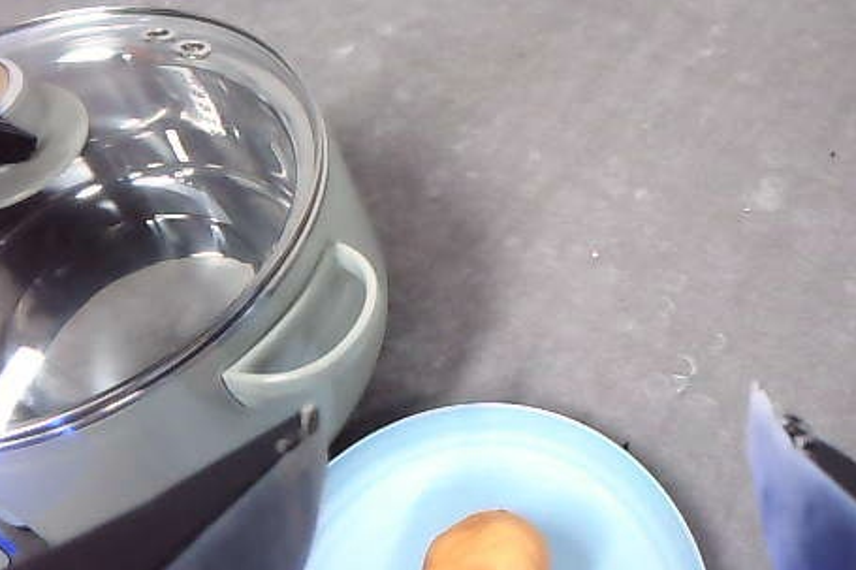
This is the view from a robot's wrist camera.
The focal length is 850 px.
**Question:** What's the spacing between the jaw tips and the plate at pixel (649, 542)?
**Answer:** 272 millimeters

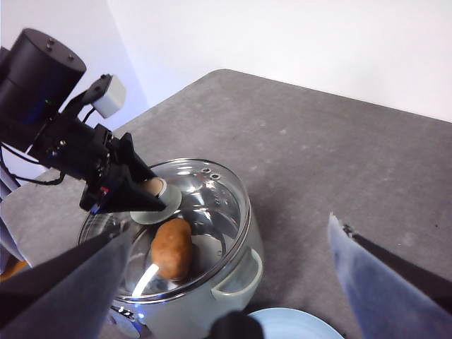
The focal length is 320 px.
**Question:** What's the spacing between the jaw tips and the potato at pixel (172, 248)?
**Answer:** 333 millimeters

